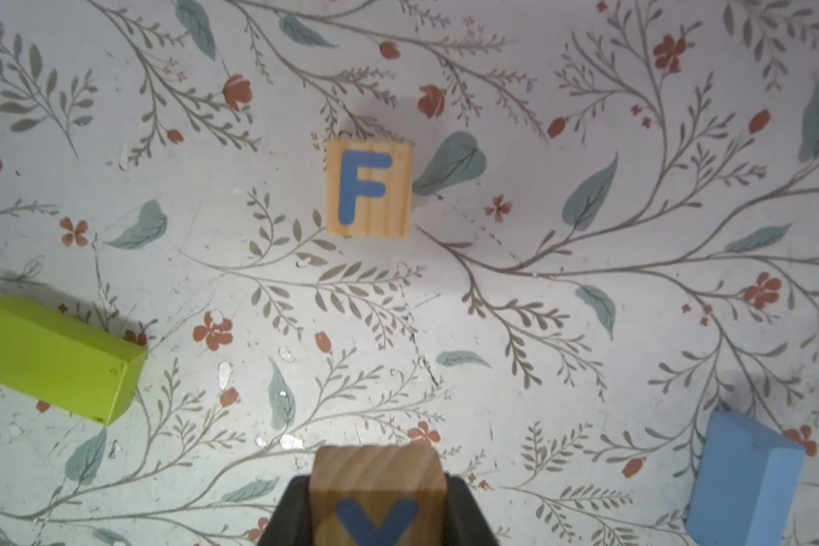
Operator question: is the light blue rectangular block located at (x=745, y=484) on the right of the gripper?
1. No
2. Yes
2.
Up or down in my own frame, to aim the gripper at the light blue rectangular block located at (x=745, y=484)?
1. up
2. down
2.
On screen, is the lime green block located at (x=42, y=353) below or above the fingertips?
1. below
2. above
2.
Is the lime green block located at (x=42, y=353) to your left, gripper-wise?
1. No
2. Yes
2.
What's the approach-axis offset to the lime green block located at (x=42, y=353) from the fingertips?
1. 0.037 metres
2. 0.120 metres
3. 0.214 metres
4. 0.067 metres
4.
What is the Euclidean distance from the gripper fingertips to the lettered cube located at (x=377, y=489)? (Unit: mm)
13 millimetres
